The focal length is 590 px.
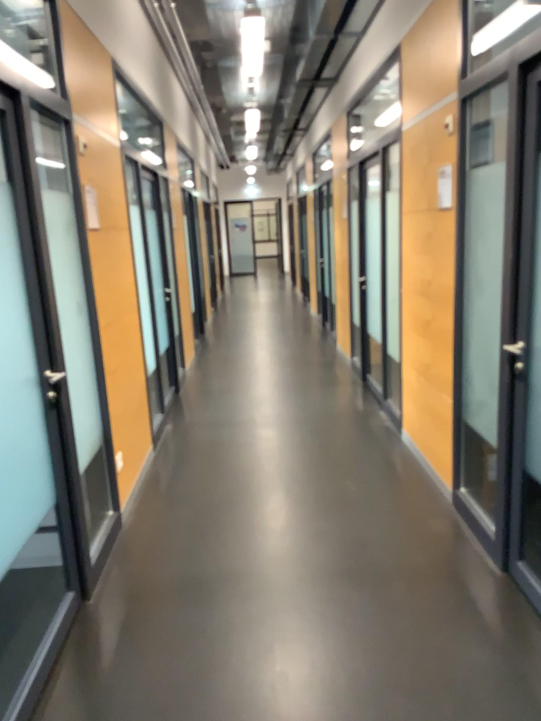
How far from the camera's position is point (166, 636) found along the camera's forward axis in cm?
227

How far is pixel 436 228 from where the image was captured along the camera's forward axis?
126 inches

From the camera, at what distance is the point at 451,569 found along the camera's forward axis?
2617mm

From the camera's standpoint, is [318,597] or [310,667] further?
[318,597]

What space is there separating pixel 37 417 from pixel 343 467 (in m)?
2.15

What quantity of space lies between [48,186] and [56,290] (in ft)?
1.48

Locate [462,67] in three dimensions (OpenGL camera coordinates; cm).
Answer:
(89, 132, -272)

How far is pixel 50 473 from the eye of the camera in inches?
86.7

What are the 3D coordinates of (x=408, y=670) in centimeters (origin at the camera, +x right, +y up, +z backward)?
(48, -110, -204)

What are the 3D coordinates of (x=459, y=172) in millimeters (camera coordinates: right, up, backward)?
(905, 861, -2803)

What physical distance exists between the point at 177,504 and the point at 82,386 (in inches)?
42.0

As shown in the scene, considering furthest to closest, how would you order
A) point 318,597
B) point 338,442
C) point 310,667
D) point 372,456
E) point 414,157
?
point 338,442 > point 372,456 > point 414,157 > point 318,597 > point 310,667

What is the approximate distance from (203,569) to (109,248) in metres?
1.84

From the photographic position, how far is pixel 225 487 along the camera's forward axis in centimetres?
359

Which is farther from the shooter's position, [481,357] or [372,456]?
[372,456]

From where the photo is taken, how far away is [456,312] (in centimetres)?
296

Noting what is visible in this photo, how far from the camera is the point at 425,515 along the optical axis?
3.11 meters

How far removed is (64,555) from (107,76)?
2.71 metres

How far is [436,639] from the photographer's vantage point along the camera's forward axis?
2.18 m

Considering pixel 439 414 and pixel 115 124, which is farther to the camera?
pixel 115 124

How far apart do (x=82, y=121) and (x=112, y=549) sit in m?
2.19

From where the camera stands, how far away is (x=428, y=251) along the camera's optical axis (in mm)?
3385

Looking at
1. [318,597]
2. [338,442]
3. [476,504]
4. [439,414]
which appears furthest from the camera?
[338,442]
